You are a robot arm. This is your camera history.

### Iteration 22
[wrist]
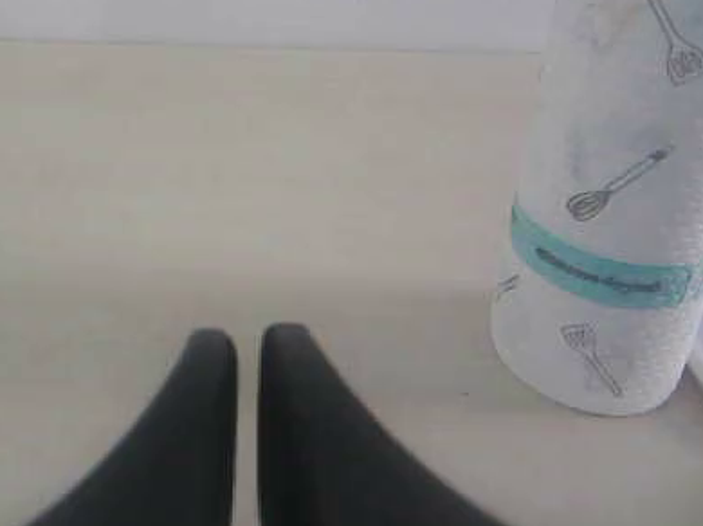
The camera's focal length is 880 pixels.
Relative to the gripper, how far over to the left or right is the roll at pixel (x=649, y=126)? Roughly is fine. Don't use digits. Thirteen centimetres right

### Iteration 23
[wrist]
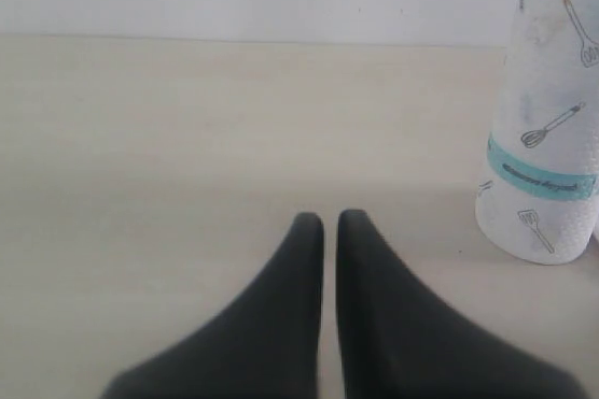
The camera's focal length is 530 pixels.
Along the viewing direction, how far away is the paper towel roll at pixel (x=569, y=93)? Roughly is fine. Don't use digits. Thirty centimetres
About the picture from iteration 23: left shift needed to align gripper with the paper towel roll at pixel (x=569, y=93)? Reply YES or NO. NO

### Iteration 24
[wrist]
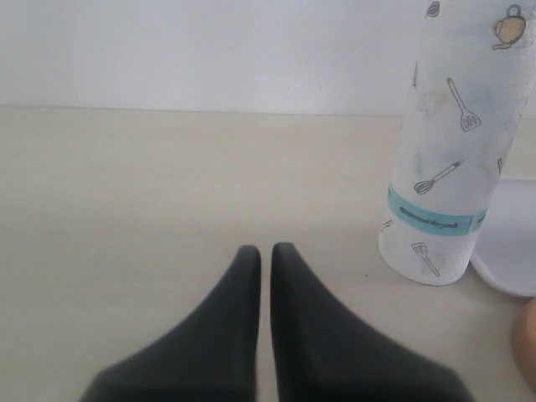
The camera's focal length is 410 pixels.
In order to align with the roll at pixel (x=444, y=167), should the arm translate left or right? Right

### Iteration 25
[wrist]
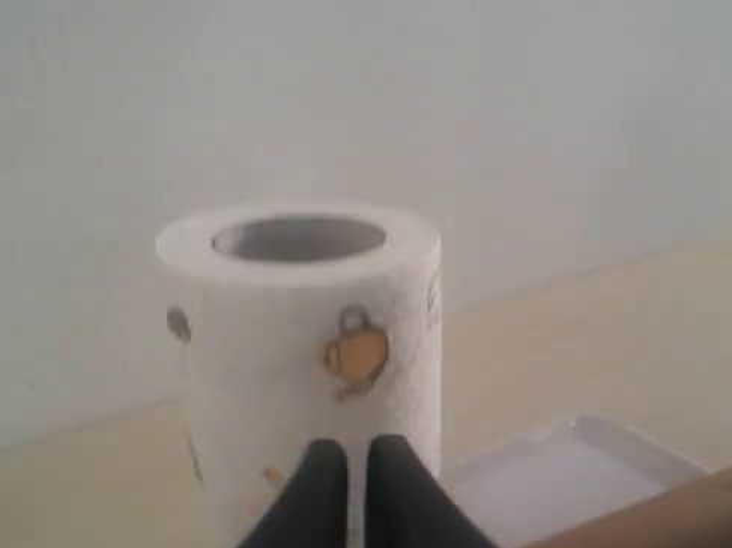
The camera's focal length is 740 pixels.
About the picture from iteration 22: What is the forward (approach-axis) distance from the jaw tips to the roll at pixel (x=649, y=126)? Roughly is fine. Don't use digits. Nineteen centimetres
